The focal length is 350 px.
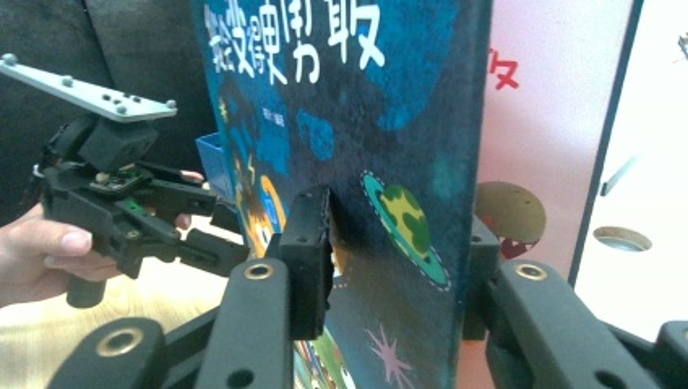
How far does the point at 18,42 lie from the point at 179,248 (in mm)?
1100

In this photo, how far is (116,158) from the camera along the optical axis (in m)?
0.226

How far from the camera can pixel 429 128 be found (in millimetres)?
62

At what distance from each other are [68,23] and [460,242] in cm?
130.3

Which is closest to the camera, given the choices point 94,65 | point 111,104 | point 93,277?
point 111,104

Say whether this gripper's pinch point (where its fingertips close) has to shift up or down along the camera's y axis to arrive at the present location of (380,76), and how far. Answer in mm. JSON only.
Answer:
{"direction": "up", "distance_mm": 30}

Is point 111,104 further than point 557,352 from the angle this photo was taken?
Yes

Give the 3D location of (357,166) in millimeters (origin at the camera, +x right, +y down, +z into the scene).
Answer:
(4, -7, 86)

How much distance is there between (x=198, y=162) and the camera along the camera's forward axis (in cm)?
130.0

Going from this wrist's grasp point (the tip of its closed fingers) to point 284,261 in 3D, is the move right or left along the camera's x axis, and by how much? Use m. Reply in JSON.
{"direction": "left", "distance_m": 0.021}

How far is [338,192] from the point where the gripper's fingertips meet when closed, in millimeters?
17

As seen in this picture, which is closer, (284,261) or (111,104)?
(284,261)

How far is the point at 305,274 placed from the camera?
0.076 meters

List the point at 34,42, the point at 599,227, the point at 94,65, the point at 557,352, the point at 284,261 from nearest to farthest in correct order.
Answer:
the point at 557,352 → the point at 284,261 → the point at 599,227 → the point at 34,42 → the point at 94,65

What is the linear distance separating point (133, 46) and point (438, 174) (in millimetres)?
1306

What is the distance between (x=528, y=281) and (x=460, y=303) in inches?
0.53

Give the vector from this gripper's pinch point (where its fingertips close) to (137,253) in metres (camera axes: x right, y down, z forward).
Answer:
(-0.135, 0.030, 0.103)

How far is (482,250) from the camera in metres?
0.072

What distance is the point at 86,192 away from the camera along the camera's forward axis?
226 millimetres

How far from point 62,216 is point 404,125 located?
0.250 m

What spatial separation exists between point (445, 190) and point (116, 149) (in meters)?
0.231

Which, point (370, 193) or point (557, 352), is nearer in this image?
point (557, 352)

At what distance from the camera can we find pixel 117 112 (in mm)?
207

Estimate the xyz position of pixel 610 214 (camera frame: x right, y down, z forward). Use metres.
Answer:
(0.311, 0.024, 0.407)

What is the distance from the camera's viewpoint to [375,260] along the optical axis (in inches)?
3.52

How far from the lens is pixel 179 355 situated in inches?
2.37

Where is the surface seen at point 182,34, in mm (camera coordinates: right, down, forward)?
(-529, -524, 1154)
